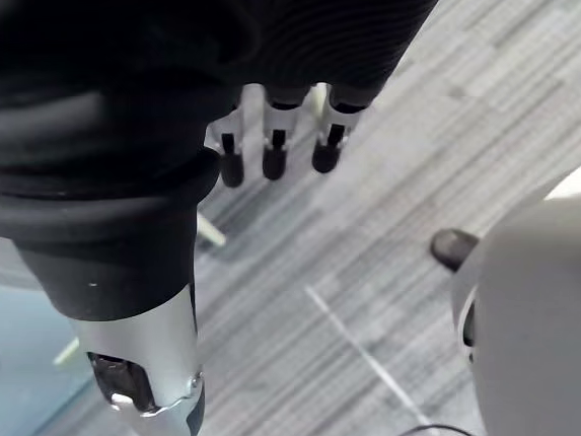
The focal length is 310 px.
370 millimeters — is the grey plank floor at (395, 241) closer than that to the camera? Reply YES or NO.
NO
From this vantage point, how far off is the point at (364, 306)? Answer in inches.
23.4 inches
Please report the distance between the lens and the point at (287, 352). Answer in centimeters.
61.0 centimeters
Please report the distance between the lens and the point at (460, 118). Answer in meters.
0.642 meters
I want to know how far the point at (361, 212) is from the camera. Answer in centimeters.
64.6 centimeters
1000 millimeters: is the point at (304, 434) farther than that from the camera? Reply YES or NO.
NO
